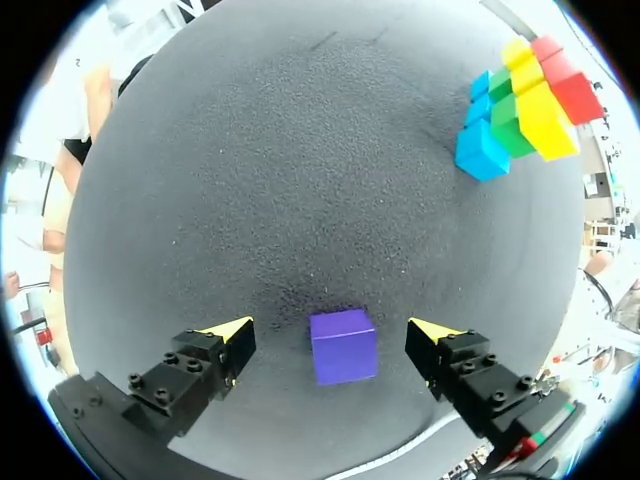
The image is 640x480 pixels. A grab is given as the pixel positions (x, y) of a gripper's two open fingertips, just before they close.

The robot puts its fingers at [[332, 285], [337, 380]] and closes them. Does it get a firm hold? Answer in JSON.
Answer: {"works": true}

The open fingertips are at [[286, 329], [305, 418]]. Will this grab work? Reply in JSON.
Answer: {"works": false, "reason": "slips"}

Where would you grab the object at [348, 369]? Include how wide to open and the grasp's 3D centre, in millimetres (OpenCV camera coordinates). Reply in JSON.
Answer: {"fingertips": [[292, 342], [384, 332]], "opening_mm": 54, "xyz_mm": [6, 54, 112]}

